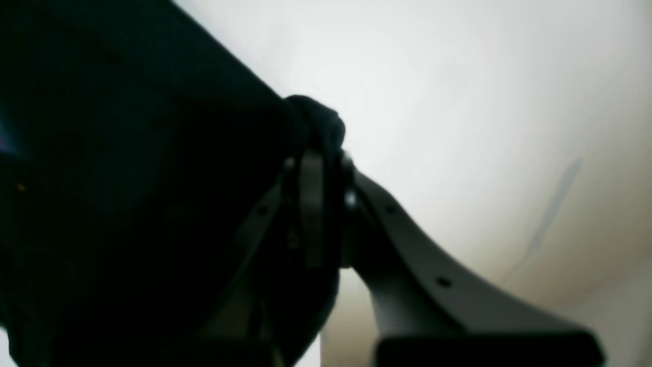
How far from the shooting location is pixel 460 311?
0.050 metres

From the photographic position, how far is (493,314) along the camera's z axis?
0.049m
